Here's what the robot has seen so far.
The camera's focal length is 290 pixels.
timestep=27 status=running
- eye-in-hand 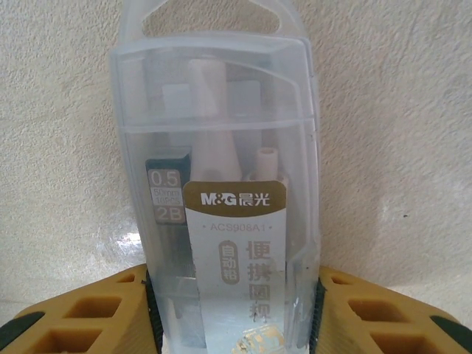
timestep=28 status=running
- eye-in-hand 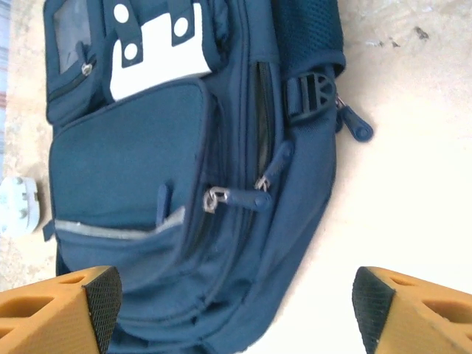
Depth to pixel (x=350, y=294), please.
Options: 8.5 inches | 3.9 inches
8.5 inches
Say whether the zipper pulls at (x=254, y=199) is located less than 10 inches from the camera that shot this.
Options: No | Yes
Yes
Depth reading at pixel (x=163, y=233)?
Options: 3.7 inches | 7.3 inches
7.3 inches
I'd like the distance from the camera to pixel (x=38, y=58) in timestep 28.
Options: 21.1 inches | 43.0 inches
21.1 inches
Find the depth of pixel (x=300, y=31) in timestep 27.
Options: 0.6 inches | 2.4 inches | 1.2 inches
2.4 inches
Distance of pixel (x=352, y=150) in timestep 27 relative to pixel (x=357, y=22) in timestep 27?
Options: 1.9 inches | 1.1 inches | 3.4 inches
1.1 inches
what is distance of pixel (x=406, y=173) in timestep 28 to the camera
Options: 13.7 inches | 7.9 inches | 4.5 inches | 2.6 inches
7.9 inches
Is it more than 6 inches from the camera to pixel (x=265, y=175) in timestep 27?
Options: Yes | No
No
